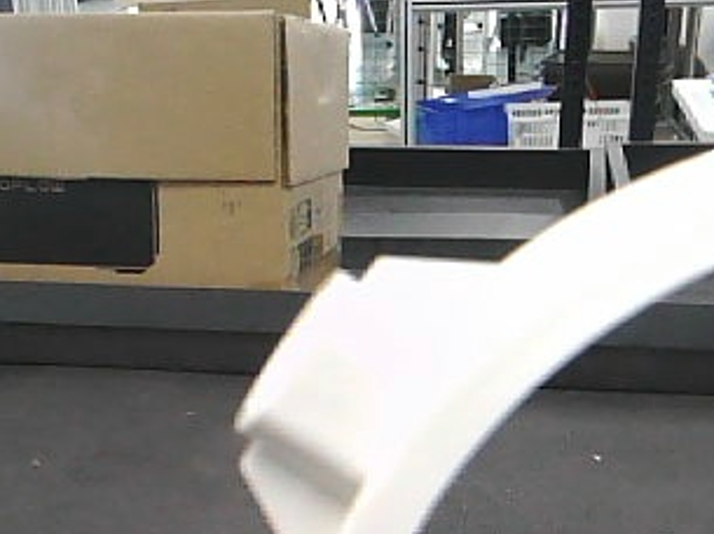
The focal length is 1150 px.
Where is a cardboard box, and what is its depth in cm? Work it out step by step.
Position in the image: (108, 148)
Endpoints: (47, 15), (47, 279)
Size in pixels = 279 - 15 = 264 px
Physical size ~ 21.6 cm
Depth = focal length * physical size / size in pixels = 1150 * 21.6 / 264 = 94.1 cm
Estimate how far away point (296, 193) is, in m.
0.957
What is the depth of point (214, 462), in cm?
82.7
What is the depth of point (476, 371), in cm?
8.7
